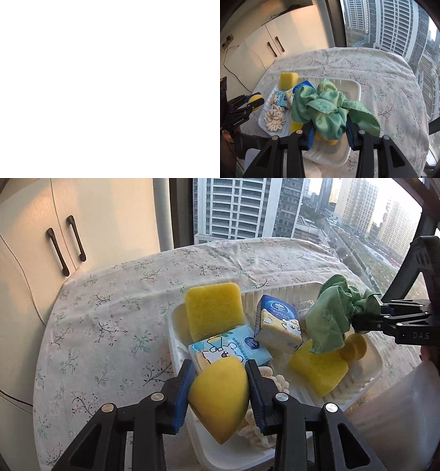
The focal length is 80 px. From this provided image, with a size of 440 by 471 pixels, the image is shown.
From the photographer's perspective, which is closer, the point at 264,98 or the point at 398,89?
the point at 398,89

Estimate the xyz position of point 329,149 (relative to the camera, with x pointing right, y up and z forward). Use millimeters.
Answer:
(-2, -116, 150)

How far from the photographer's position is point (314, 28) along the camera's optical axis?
48.8cm

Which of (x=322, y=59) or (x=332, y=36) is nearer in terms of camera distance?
(x=322, y=59)

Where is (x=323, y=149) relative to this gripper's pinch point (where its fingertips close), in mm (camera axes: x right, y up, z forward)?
(-16, -81, 23)

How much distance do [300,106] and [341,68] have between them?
8.15 inches

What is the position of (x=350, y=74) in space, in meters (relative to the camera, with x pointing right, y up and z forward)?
(0.063, 0.064, 0.250)

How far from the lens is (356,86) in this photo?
19.3 centimetres

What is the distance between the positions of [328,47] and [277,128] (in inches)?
29.28

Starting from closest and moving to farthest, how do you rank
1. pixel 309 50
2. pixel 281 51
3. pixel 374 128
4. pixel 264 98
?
pixel 374 128, pixel 264 98, pixel 281 51, pixel 309 50

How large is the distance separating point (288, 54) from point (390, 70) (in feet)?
2.001

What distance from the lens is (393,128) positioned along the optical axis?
14.4cm

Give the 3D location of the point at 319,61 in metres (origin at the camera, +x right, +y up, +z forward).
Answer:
(-0.043, 0.137, 0.323)

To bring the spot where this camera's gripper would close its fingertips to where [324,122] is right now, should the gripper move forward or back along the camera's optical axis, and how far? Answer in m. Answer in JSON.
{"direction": "back", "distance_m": 0.036}

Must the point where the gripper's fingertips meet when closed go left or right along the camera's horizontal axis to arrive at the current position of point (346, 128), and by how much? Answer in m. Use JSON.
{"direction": "right", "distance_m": 0.019}

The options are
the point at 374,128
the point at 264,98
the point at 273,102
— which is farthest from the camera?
the point at 264,98

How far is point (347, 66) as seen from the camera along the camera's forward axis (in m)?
0.276

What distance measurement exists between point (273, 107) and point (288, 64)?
0.262m

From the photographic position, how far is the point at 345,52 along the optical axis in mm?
327

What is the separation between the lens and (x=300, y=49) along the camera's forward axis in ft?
1.766

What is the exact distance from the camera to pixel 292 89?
7.97 inches

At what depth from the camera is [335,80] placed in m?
0.215

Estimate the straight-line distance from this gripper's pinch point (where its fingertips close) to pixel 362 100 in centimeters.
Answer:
11.1

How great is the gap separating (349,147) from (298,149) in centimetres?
10.2

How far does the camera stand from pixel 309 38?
51.8cm

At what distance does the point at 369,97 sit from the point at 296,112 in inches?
6.85

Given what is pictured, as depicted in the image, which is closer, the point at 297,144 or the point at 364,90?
the point at 297,144
